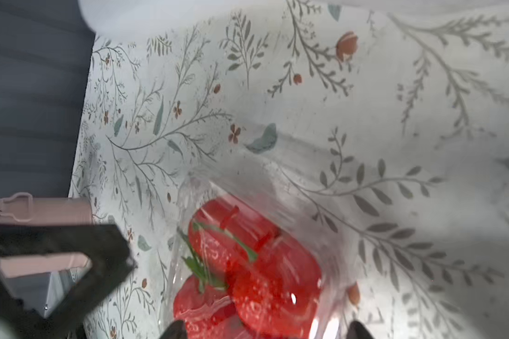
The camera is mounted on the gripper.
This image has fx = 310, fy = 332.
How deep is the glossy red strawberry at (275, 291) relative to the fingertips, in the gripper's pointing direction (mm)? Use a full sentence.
Ignoring sideways offset, the glossy red strawberry at (275, 291) is ahead of the fingertips along the tool axis by 21 millimetres.
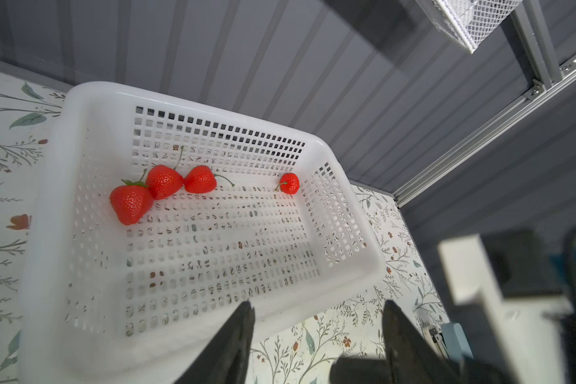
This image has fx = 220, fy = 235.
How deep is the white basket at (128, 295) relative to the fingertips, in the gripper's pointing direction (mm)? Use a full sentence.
Ignoring sideways offset, the white basket at (128, 295) is ahead of the fingertips along the tool axis by 93 millimetres.
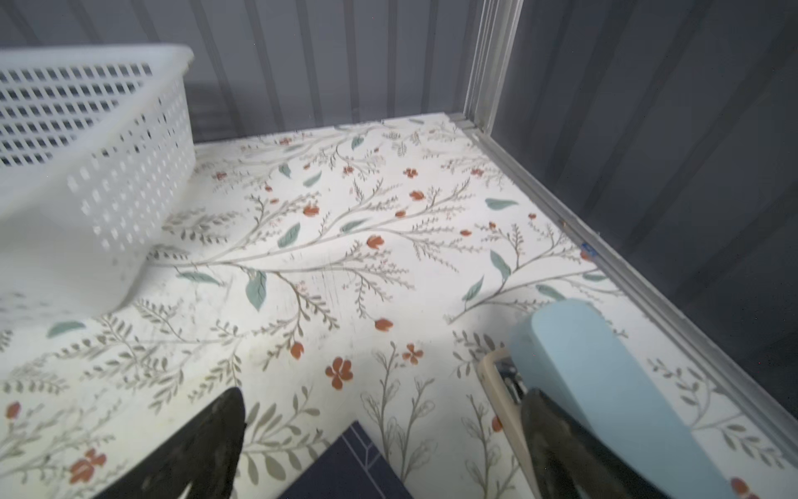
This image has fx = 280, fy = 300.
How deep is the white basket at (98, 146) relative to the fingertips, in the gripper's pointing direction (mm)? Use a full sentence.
Ignoring sideways offset, the white basket at (98, 146) is ahead of the fingertips along the tool axis by 92 millimetres.
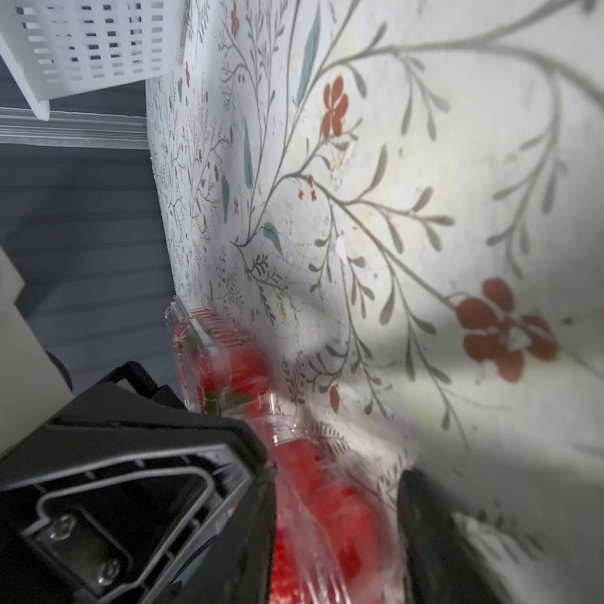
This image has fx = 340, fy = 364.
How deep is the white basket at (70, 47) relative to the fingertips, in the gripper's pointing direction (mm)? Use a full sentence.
Ignoring sideways offset, the white basket at (70, 47) is ahead of the fingertips along the tool axis by 202 millimetres.
